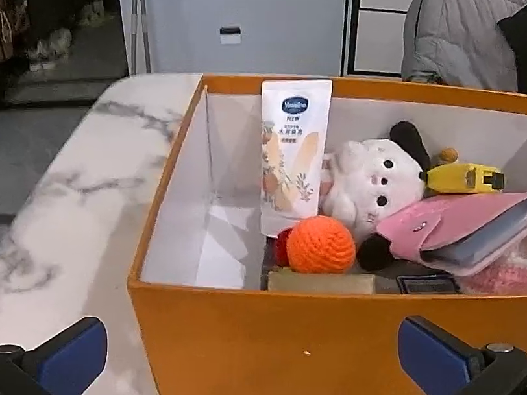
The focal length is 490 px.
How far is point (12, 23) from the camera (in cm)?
235.8
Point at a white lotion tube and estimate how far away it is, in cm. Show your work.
Position in the image: (296, 155)
Edges: (262, 158), (323, 158)
Apparent size = 323 - 262 = 61 px
True size ≈ 4.5 cm
Depth = focal length × true size / apparent size = 490 × 4.5 / 61 = 36.1 cm
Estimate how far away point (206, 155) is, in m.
0.373
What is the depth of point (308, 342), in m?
0.209
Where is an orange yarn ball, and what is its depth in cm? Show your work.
Position in the image: (320, 245)
Edges: (286, 244), (355, 244)
Apparent size = 355 - 286 = 69 px
True size ≈ 4.3 cm
Depth = focal length × true size / apparent size = 490 × 4.3 / 69 = 30.5 cm
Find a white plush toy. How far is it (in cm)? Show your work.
Position in the image: (369, 178)
Edges: (342, 146), (389, 215)
Apparent size = √((389 - 342)² + (215 - 146)²) = 83 px
True size ≈ 6.0 cm
Depth = focal length × true size / apparent size = 490 × 6.0 / 83 = 35.4 cm
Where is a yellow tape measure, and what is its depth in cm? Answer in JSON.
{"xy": [463, 178], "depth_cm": 31.0}
